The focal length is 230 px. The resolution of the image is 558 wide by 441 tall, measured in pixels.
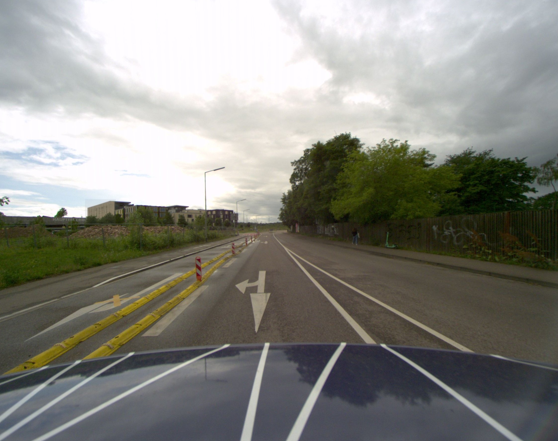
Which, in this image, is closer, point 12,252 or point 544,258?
point 544,258

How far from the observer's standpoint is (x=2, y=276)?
19.5 ft

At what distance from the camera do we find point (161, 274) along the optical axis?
8.58 meters

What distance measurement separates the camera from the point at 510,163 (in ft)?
159

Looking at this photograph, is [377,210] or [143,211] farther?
[143,211]

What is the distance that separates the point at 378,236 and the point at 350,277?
12281mm

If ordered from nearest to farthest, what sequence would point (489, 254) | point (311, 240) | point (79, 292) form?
point (79, 292) → point (489, 254) → point (311, 240)

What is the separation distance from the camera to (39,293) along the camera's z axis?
5834 millimetres

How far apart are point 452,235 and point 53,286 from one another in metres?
16.8

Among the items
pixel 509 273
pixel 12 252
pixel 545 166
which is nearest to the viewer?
pixel 509 273

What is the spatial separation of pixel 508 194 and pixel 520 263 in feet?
173

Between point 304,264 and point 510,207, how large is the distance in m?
63.0

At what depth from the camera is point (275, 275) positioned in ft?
25.8

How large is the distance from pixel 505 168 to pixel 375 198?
163 ft

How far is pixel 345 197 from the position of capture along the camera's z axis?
19983 millimetres

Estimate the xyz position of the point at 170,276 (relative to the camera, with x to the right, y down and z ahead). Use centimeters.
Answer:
(-405, 207, 813)

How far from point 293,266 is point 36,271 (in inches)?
365

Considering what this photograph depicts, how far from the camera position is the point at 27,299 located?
5.34 metres

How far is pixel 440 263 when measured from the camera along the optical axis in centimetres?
1035

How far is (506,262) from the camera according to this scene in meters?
9.53

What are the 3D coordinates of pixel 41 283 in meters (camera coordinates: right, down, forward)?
(-7.57, 2.01, 6.71)

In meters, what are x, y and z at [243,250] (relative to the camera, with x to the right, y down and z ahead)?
(-2.80, 2.34, 17.25)

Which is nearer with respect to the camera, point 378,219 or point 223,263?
point 223,263
